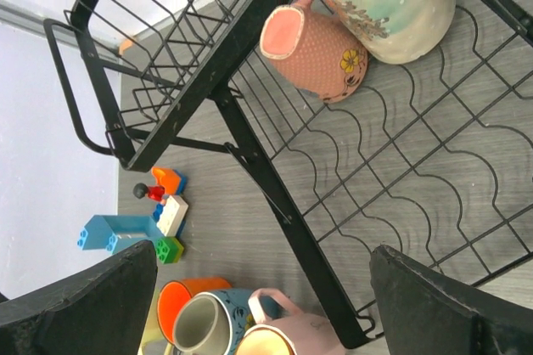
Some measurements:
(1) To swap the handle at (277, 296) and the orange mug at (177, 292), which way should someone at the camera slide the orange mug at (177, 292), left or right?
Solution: right
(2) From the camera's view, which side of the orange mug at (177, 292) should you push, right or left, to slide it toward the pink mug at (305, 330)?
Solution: left
